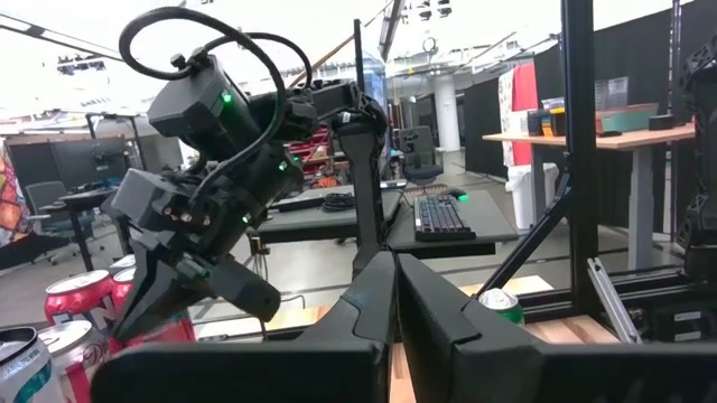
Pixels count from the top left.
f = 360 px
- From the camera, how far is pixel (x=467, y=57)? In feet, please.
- Around 16.3 feet.
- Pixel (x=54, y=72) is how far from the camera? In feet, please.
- Around 14.4 feet.
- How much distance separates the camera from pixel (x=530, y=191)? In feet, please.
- About 11.2 feet from the camera.
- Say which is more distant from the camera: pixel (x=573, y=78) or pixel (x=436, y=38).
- The farther one is pixel (x=436, y=38).
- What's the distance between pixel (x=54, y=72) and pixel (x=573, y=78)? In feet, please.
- About 19.0 feet apart.
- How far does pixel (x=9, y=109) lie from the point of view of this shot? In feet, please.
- Roughly 14.0 feet from the viewpoint.
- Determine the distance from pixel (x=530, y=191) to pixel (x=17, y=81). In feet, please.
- It's about 19.3 feet.
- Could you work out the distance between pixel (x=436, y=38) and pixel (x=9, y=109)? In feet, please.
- 17.6 feet or so.
